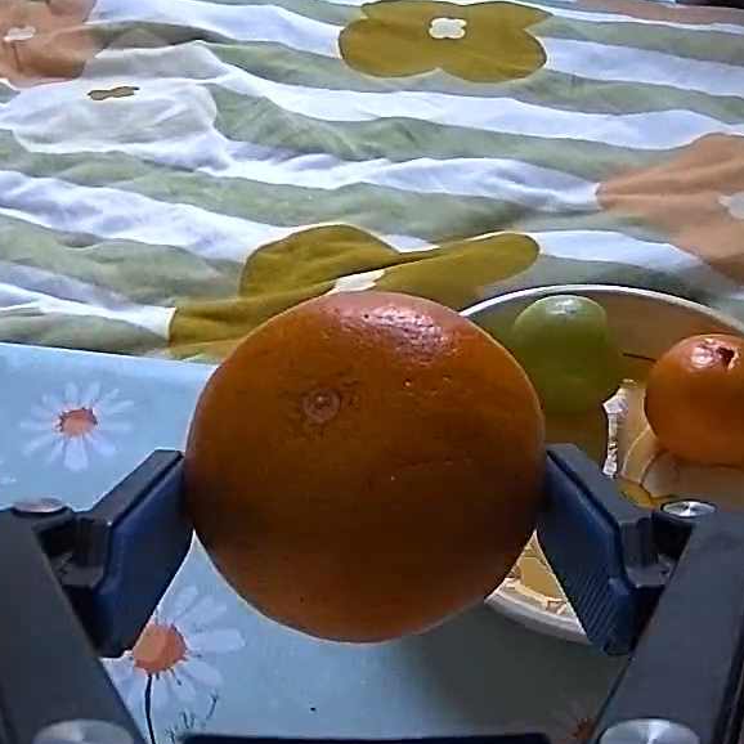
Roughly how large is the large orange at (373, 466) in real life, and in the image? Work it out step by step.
Actual size ≈ 5.2 cm
Edge pixels: (186, 466), (542, 466)
Size in pixels = 542 - 186 = 356 px
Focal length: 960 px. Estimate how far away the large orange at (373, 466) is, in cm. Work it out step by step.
Depth = focal length · actual size / size in pixels = 960 · 5.2 / 356 = 14.0 cm
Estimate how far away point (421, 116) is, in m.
1.07
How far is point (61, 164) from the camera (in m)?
1.00
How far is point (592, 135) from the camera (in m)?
1.04
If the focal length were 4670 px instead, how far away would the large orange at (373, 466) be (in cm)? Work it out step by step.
Depth = focal length · actual size / size in pixels = 4670 · 5.2 / 356 = 68.2 cm
